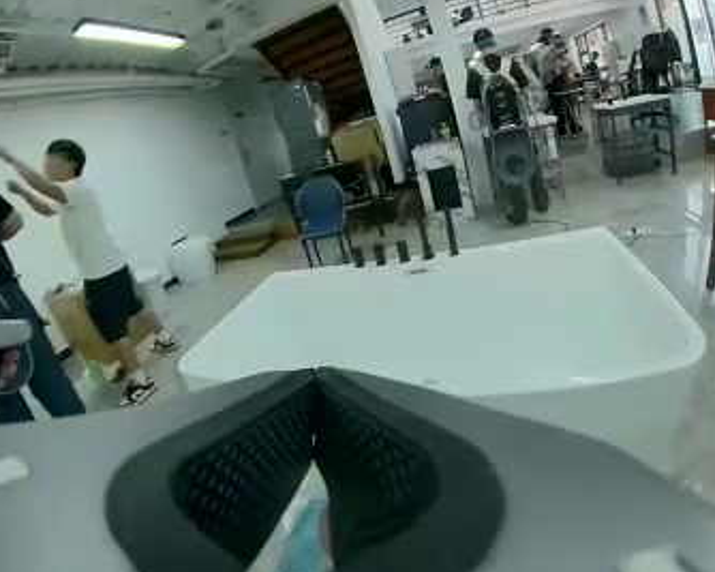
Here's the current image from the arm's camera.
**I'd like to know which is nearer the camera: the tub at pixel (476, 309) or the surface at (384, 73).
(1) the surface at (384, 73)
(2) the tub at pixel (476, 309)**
2

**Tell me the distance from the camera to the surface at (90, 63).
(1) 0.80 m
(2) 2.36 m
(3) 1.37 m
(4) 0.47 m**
2

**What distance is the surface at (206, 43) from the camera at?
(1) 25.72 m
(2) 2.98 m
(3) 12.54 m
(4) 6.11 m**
2

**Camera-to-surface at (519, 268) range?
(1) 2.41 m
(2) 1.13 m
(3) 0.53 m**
2

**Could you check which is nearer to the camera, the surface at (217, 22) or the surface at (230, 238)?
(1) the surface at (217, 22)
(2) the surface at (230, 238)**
1

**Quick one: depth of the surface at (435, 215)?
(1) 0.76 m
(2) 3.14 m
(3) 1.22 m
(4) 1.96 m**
2

